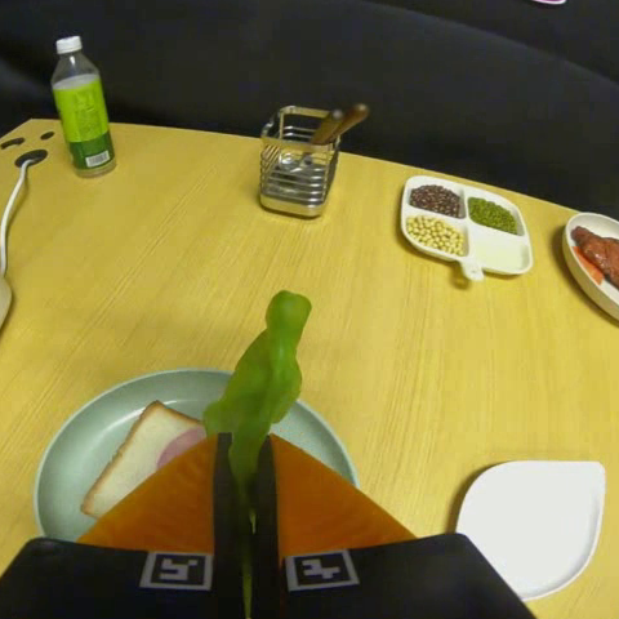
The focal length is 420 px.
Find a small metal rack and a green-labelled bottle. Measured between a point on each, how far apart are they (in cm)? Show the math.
Small metal rack: pixel (298, 161), depth ≈ 42.3 cm
Green-labelled bottle: pixel (75, 80), depth ≈ 43.6 cm
Difference in the image plane ≈ 29.8 cm
Depth difference = 43.6 − 42.3 = 1.3 cm
Straight-line distance = √(difference in the image plane² + depth difference²) = √(29.8² + 1.3²) = 29.8 cm
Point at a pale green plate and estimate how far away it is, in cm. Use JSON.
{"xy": [87, 441], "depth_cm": 25.1}
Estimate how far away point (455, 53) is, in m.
0.464
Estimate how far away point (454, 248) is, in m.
0.415
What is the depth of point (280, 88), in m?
0.589
